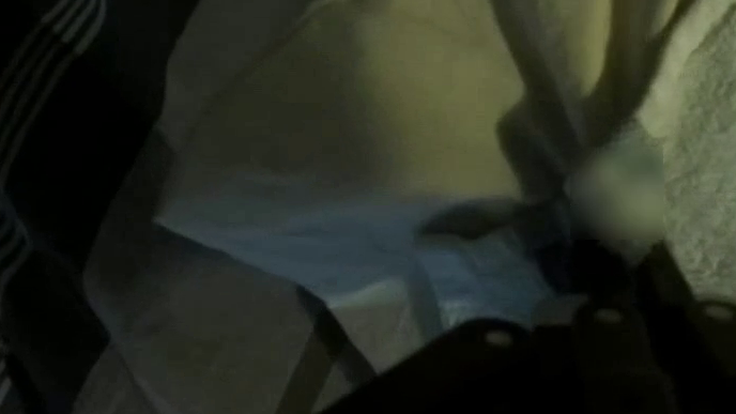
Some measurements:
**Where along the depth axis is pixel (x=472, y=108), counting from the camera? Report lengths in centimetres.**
16.6cm from the camera.

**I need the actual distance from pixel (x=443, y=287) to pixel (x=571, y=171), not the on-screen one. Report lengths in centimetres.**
About 3.9cm apart.

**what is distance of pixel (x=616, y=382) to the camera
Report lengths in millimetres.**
100mm, roughly.

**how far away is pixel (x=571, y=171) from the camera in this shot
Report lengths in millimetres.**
It's about 157mm away.

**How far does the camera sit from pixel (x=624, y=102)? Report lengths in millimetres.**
155mm from the camera.

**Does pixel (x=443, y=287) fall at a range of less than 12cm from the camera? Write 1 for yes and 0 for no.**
0

